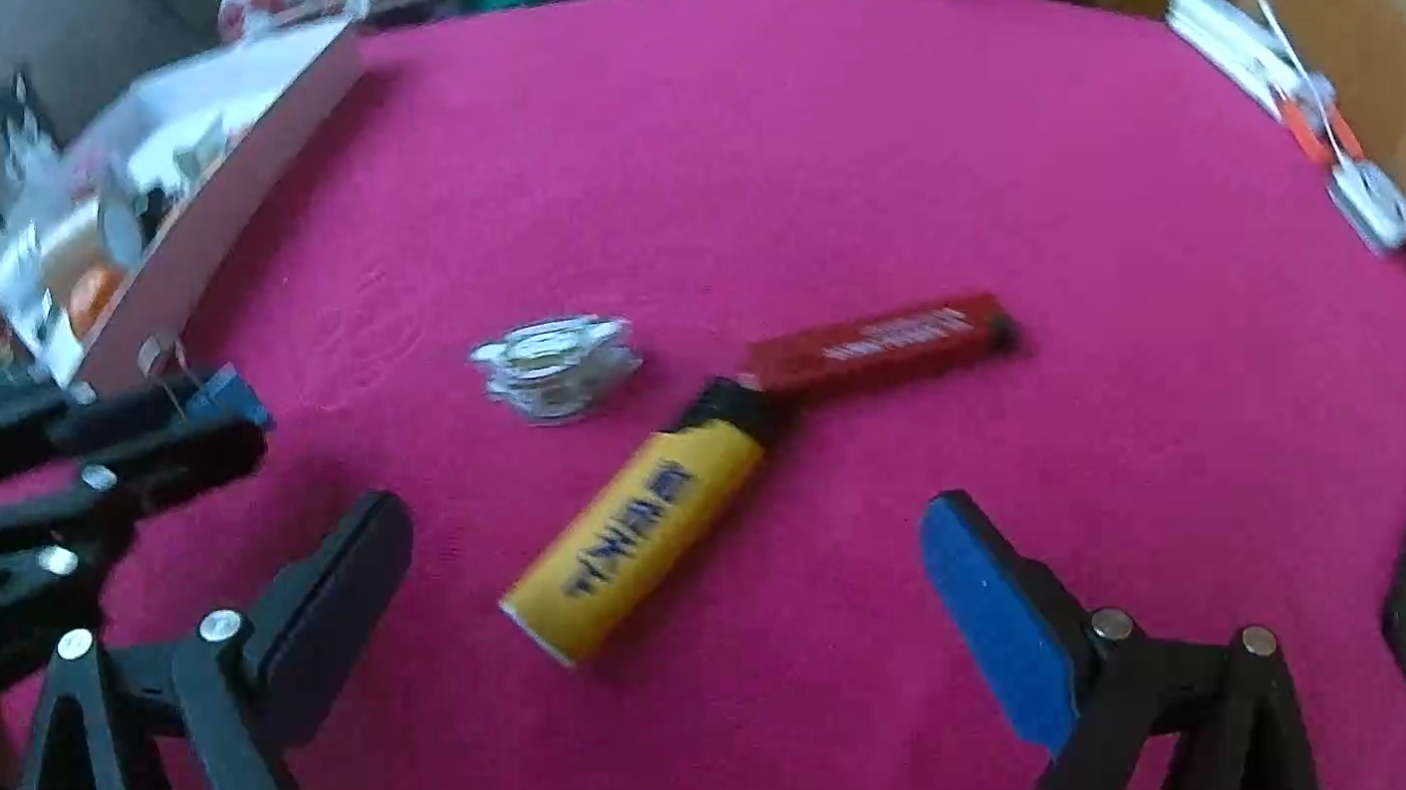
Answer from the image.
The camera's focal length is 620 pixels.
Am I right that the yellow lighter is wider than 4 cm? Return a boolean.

false

